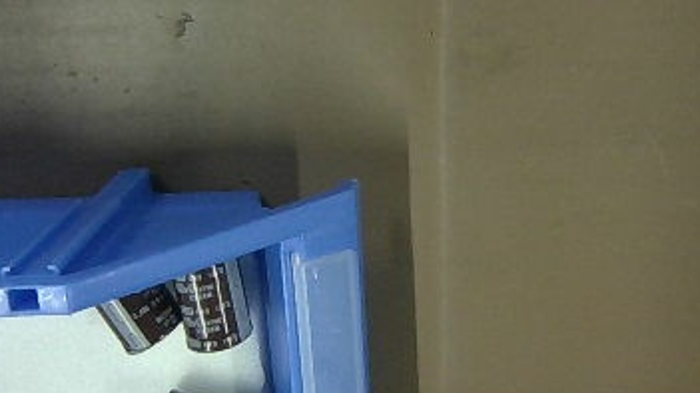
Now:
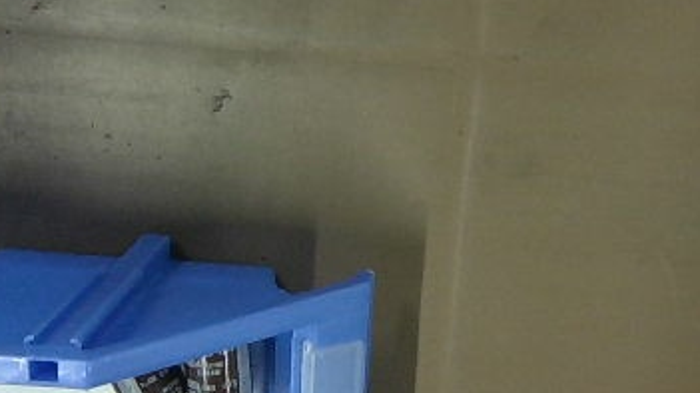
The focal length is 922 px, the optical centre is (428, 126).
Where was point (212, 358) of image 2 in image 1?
[201, 279]
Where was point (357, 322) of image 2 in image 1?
[346, 230]
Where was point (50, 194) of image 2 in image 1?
[22, 139]
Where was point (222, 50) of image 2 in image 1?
out of view
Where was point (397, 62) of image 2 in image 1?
out of view
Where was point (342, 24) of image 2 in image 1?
out of view
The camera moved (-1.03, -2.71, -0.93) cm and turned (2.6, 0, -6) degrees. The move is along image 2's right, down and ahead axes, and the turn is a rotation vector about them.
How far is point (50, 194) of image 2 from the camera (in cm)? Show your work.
Match in image 1: (22, 139)
Lens distortion: small
With the camera's turn undone = (22, 139) rotated by (-2.6, 0, 6) degrees = (20, 138)
Disparity in y = 138 - 194 = -56 px
Pixels from centre = 138 - 126 = 12 px
Depth = (focal length × move down - pixels from centre × move ahead) / disparity = (922 × (-2.71) - 12 × (-0.93)) / (-56) = (-2498.62 - (-11.16)) / (-56) = -2487.46 / (-56) = 44.4 cm
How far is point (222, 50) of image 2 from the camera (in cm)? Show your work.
Match in image 1: out of view, so can't triangulate
Depth by eye ≈ 42.8 cm
